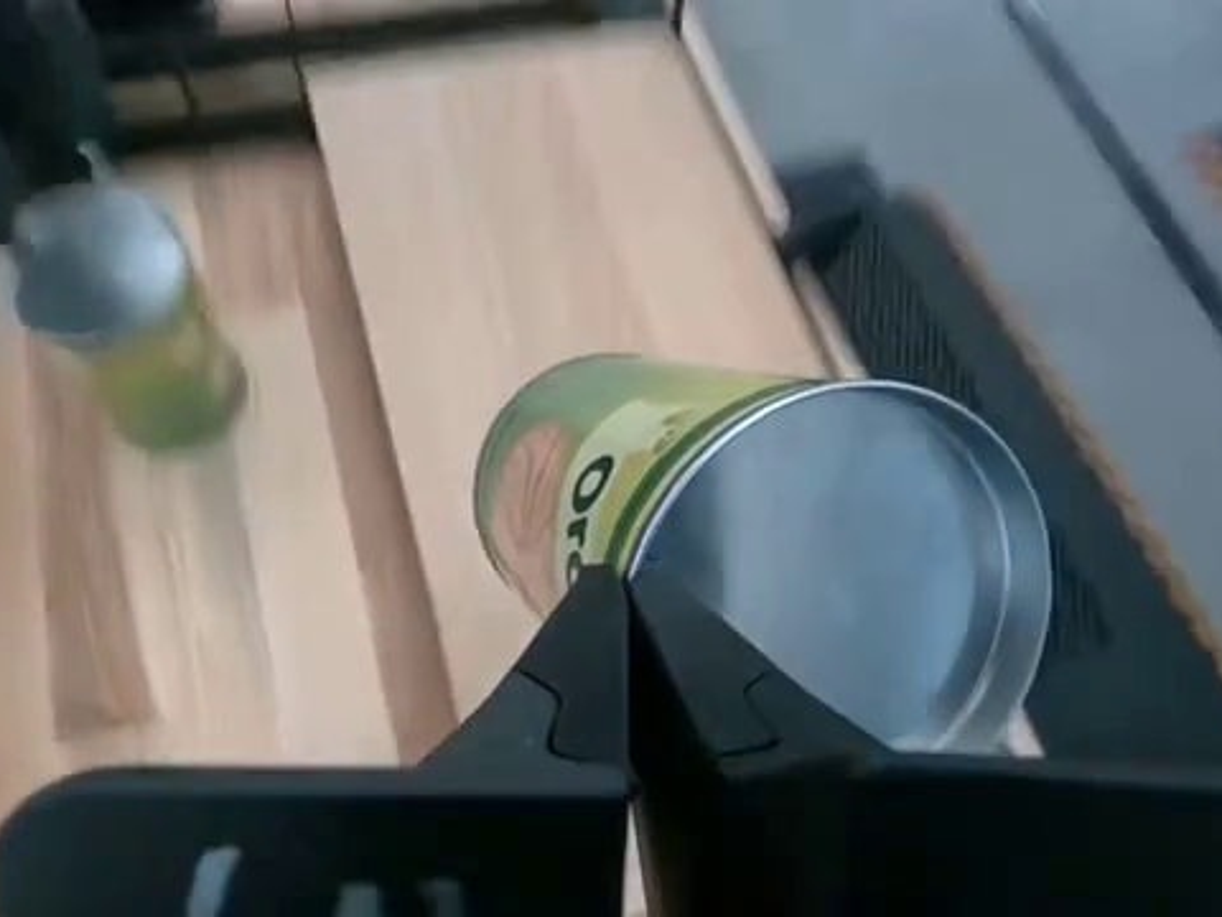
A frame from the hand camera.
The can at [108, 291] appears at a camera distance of two hundred eighty-nine millimetres.
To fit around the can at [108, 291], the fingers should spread fifty-one millimetres.
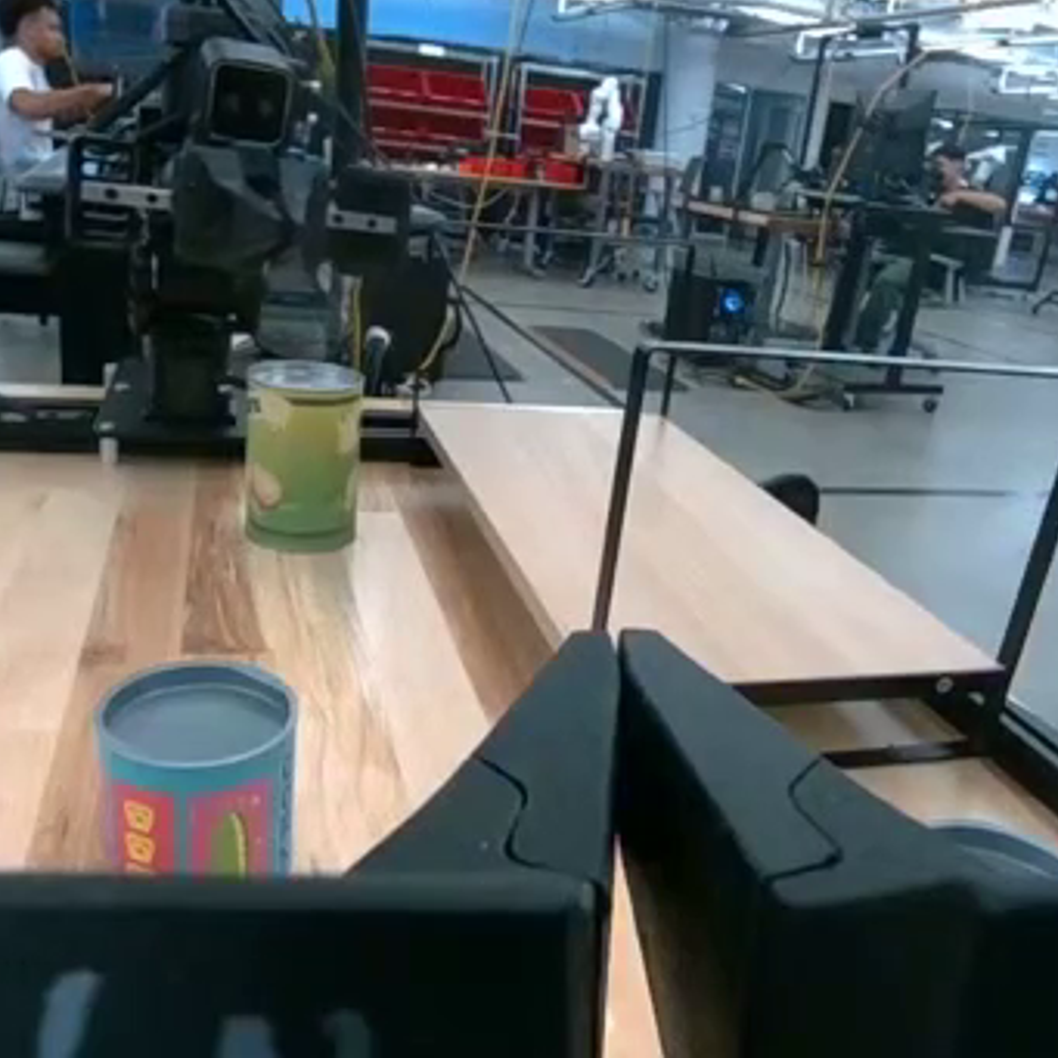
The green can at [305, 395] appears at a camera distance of five hundred sixty-five millimetres.
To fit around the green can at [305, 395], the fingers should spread sixty-four millimetres.
